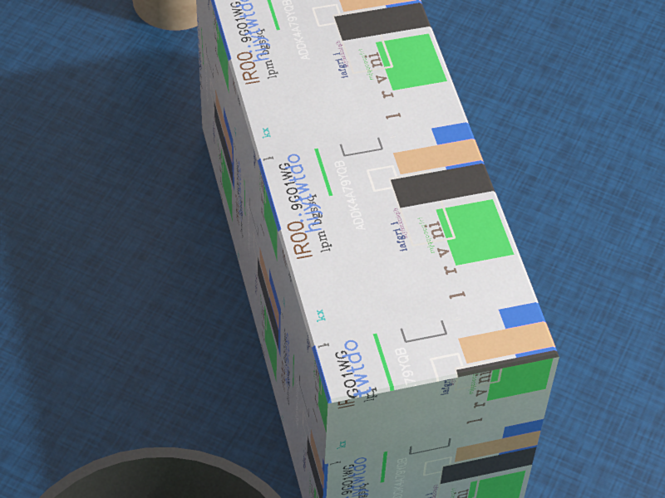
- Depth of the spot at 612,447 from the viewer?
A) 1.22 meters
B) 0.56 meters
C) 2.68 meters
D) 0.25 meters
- B
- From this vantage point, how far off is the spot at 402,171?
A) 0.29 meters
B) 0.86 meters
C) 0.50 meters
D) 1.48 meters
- C
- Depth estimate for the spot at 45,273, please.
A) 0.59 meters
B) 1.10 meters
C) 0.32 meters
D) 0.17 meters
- A
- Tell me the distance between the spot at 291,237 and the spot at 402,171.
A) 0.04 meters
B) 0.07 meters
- A
